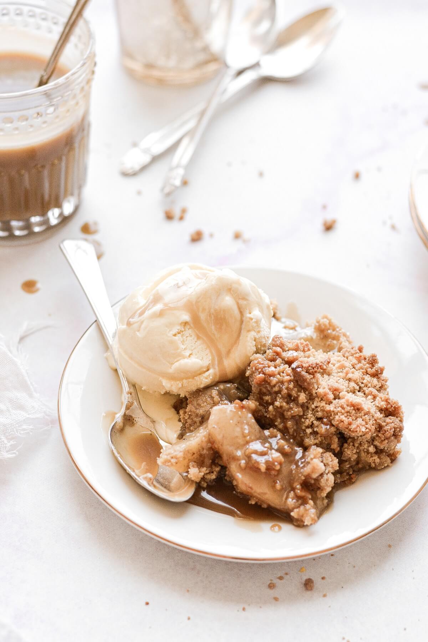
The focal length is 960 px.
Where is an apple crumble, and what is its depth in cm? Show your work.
Pixel: (291, 423)
Edges: (164, 464), (387, 389)
Size in pixels = sqrt((387 - 164)^2 + (464 - 389)^2) = 235 px
Physical size: about 9.0 cm
Distance from the camera = focal length * physical size / size in pixels = 960 * 9.0 / 235 = 36.8 cm
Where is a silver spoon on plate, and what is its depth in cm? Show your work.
Pixel: (131, 398)
Edges: (75, 240), (169, 500)
Size in pixels = sqrt((169 - 75)^2 + (500 - 240)^2) = 276 px
Physical size: about 11.1 cm
Distance from the camera = focal length * physical size / size in pixels = 960 * 11.1 / 276 = 38.6 cm
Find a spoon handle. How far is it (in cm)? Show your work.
Pixel: (93, 290)
Edges: (72, 239), (129, 389)
Size in pixels = sqrt((129 - 72)^2 + (389 - 239)^2) = 160 px
Physical size: about 7.3 cm
Distance from the camera = focal length * physical size / size in pixels = 960 * 7.3 / 160 = 43.8 cm
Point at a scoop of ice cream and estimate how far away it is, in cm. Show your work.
Pixel: (191, 329)
Edges: (117, 354), (269, 303)
Size in pixels = sqrt((269 - 117)^2 + (354 - 303)^2) = 160 px
Physical size: about 6.5 cm
Distance from the camera = focal length * physical size / size in pixels = 960 * 6.5 / 160 = 39.0 cm
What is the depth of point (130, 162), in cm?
54.0
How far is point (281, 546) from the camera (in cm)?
34.2
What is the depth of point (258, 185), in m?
0.53
